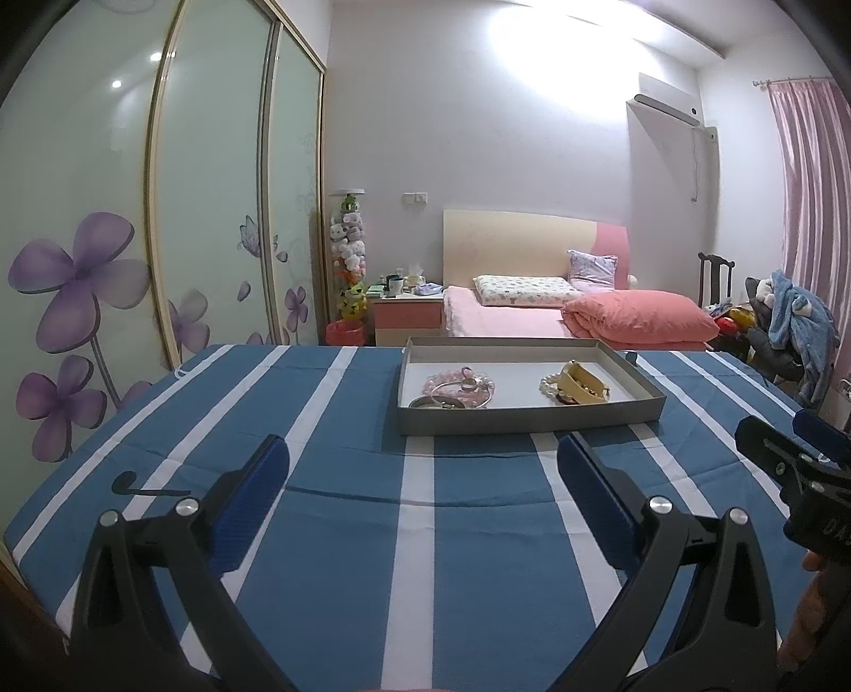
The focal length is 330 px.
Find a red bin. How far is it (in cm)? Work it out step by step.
Location: (344, 332)
Edges: (325, 333), (365, 333)
Apparent size = 365 − 325 = 40 px
Physical size ≈ 26.2 cm
Distance from the camera = focal length × physical size ÷ apparent size = 330 × 26.2 ÷ 40 = 216.2 cm
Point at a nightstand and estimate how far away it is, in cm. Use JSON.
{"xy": [409, 315], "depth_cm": 210.7}
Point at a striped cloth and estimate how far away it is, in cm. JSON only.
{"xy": [403, 563], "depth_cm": 19.0}
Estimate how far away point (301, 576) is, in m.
0.17
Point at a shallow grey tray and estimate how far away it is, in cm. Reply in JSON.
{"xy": [515, 363], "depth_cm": 49.7}
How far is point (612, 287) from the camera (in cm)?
212.5
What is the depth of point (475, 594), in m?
0.17
